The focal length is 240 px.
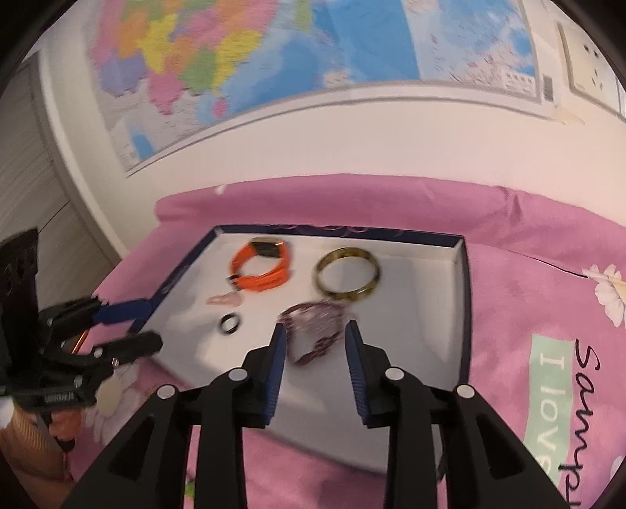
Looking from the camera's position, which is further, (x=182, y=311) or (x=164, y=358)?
(x=182, y=311)

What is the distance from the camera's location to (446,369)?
138 mm

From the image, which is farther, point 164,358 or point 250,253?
point 250,253

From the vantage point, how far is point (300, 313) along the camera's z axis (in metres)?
0.189

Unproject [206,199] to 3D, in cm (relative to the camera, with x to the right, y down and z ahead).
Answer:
(-20.4, -13.5, 40.8)

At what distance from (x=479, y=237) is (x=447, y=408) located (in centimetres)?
23.9

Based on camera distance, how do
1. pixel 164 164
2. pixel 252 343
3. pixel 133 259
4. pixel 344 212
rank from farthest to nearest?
pixel 164 164, pixel 133 259, pixel 344 212, pixel 252 343

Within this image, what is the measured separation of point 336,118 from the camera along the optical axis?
0.787 feet

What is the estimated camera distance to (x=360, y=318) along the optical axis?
18.7cm

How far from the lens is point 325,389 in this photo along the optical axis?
15.3 centimetres

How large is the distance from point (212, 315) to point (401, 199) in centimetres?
24.4

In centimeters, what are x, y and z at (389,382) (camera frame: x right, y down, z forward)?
(2.6, 3.8, 7.3)

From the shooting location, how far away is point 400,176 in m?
0.257

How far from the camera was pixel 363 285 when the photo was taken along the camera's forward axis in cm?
21.0

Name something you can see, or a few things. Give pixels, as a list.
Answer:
- purple beaded bracelet (315, 327)

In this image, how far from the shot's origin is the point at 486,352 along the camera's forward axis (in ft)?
0.443

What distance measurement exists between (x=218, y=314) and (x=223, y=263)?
8.1 cm

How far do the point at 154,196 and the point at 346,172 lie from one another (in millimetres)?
555
